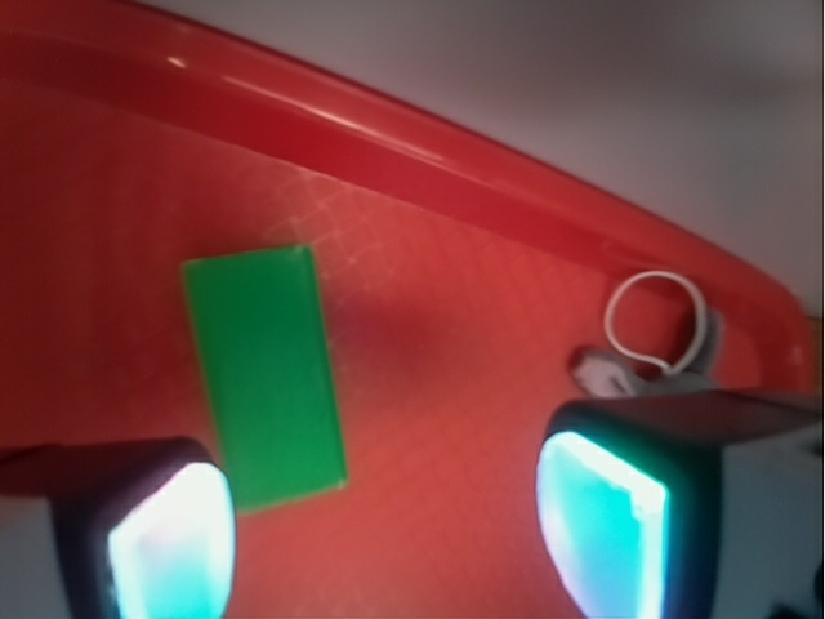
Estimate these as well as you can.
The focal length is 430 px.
- Depth of the green block from the viewer?
(1) 0.105 m (2) 0.342 m (3) 0.156 m (4) 0.231 m
- (1)
- Would the green block go between two walls 0.01 m apart?
(1) No (2) Yes
- (1)
- What's the span of the green block along its longest direction?
(1) 0.065 m (2) 0.124 m
- (1)
